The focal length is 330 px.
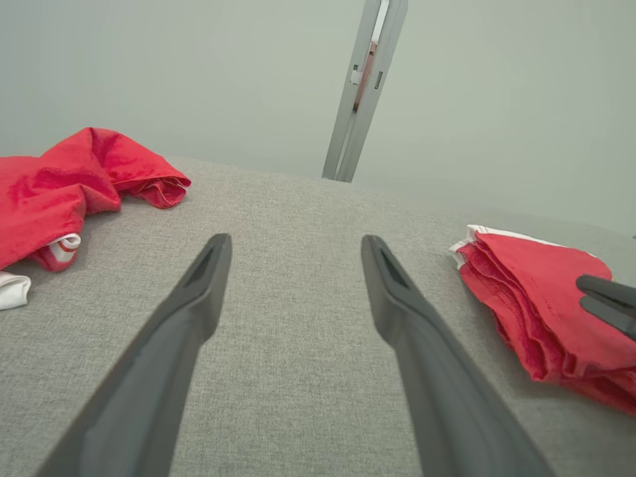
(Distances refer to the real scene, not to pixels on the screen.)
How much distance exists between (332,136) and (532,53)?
451mm

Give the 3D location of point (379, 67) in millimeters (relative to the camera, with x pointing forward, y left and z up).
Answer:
(676, -128, 358)

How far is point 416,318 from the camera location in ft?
0.260

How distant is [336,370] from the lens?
0.217 meters

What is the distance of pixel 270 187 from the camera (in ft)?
1.349

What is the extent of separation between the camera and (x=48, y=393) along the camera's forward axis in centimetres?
16.1

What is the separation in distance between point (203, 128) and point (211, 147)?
4.7 centimetres

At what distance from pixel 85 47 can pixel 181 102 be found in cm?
20.6

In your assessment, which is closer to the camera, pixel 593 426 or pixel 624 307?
pixel 624 307

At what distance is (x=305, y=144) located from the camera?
0.755 m

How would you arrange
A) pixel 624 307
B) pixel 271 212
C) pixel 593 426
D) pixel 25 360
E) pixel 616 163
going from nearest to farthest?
pixel 25 360 → pixel 624 307 → pixel 593 426 → pixel 271 212 → pixel 616 163

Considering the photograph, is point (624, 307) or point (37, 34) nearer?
point (624, 307)

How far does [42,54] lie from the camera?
22.37 inches

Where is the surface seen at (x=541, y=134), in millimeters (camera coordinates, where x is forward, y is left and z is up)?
(804, -533, 251)

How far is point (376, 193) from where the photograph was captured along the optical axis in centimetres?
47.7

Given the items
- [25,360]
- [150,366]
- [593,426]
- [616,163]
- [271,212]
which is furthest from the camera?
[616,163]

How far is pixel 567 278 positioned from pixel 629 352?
6.9cm

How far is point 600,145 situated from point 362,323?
945mm

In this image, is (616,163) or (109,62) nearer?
(109,62)

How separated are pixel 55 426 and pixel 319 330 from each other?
0.535 feet

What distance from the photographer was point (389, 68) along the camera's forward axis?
0.677 meters

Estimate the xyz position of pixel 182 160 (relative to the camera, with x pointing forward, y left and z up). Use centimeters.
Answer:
(43.3, 18.9, 11.0)

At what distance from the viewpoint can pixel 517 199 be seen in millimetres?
904
